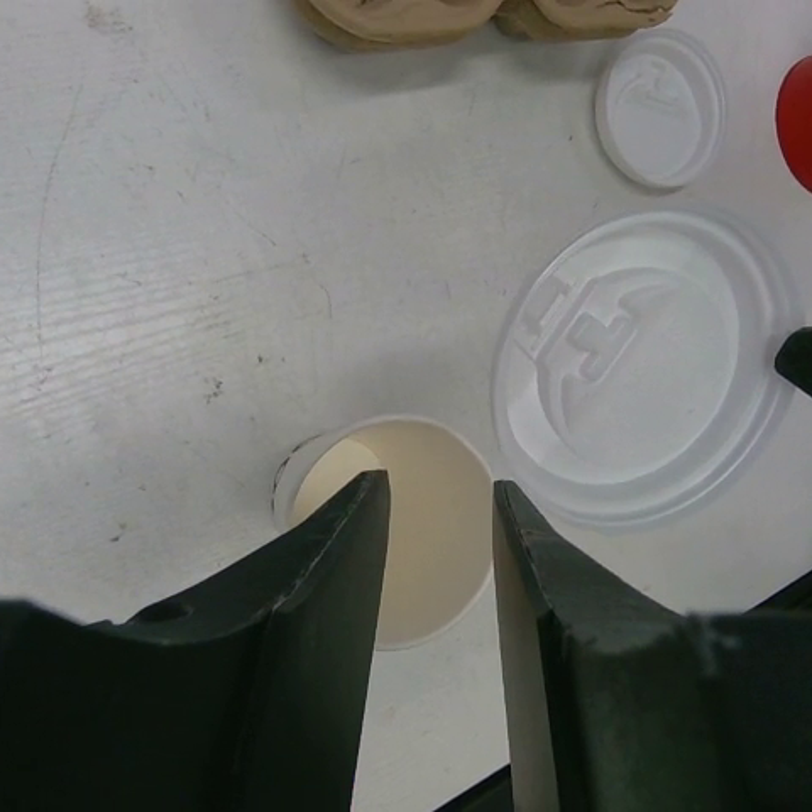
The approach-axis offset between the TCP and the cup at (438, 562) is 4.6cm.
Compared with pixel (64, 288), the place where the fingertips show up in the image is lower.
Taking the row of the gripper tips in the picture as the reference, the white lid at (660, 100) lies above it.
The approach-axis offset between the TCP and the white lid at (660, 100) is 33.6cm.
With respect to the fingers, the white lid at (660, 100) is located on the right.
